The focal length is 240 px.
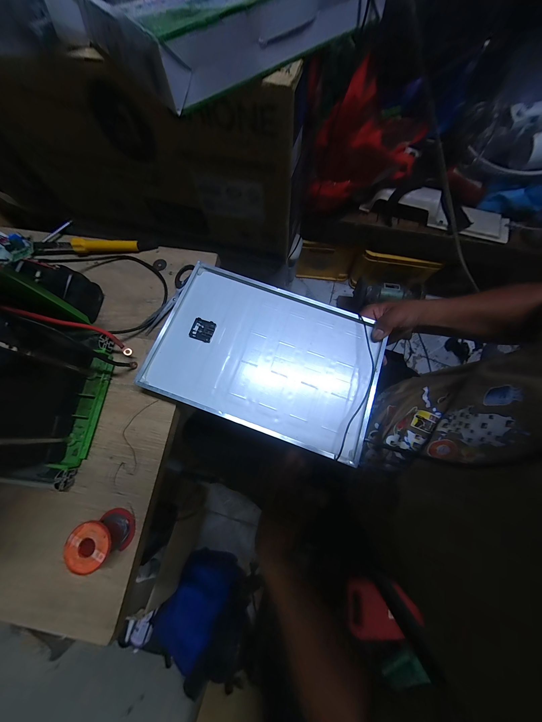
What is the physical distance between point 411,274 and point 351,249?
0.299 metres

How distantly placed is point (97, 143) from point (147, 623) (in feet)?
4.256

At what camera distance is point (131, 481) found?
347 mm

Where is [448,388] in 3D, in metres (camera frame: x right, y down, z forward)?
(0.258, 0.040, 0.343)

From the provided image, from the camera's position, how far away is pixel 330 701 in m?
0.240

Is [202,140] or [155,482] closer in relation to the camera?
[155,482]

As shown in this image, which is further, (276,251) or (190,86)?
(276,251)

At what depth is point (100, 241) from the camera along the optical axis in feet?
1.480

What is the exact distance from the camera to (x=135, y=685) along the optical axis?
70.8cm

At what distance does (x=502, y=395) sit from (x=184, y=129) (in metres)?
0.609

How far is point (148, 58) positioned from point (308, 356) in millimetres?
402

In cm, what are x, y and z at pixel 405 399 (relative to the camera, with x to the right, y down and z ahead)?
(20.6, 5.9, 36.1)

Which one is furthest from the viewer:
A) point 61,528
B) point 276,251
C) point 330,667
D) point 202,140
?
point 276,251

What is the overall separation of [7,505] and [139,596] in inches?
30.42

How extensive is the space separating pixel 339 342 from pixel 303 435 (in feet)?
0.523

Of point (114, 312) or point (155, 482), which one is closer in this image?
point (155, 482)

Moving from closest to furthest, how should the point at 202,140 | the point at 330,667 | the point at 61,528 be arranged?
the point at 330,667 < the point at 61,528 < the point at 202,140

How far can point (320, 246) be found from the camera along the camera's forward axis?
1.085m

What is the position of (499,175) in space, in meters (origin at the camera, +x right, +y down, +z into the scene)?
(0.783, -0.635, 0.811)

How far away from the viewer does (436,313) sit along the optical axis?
0.416 metres

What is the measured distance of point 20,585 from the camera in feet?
1.030

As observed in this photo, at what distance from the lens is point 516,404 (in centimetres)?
22.2

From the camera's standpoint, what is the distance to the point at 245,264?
0.688 metres
